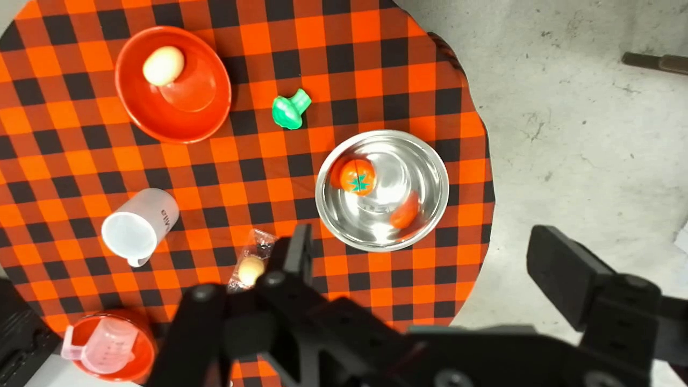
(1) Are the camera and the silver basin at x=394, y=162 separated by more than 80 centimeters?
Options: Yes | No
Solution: No
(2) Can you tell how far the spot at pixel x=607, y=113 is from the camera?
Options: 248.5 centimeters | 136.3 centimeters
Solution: 136.3 centimeters
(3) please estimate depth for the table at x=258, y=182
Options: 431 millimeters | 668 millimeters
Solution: 668 millimeters
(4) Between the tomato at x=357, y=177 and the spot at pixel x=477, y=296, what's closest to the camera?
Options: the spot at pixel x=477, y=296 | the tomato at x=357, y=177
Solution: the tomato at x=357, y=177
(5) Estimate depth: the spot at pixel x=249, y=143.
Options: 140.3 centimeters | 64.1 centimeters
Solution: 64.1 centimeters
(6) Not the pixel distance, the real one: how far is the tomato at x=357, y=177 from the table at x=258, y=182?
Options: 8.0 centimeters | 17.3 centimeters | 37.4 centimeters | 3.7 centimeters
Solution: 17.3 centimeters
